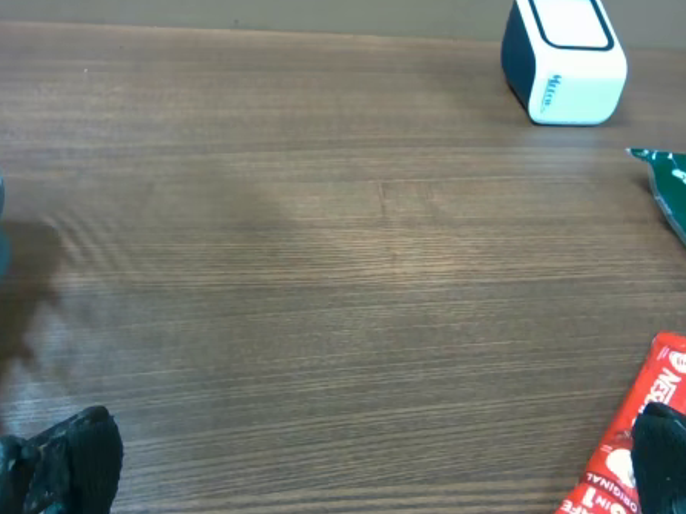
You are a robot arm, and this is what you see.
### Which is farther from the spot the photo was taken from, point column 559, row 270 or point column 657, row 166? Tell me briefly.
Point column 657, row 166, by depth.

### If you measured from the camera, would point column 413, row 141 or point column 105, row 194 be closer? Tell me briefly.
Pretty sure it's point column 105, row 194.

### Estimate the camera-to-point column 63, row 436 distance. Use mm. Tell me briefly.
It's about 82mm away.

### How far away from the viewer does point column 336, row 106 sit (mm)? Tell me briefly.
Its depth is about 453mm.

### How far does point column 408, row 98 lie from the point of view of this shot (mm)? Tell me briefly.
It's 472mm away.

